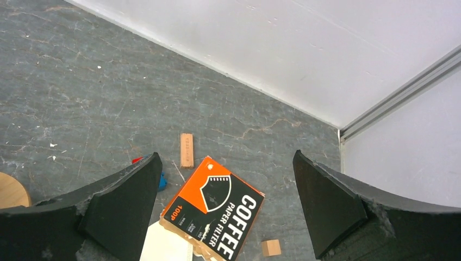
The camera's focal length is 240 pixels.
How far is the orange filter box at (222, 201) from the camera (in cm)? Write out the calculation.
True size ≈ 13.5 cm
Edges: (193, 244), (239, 177)
Size in pixels = √((239 − 193)² + (244 − 177)²) = 81 px
Depth = focal length × true size ÷ size in pixels = 240 × 13.5 ÷ 81 = 40.0 cm
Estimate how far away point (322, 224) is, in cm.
10.5
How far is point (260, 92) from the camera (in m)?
0.65
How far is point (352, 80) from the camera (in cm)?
58.0
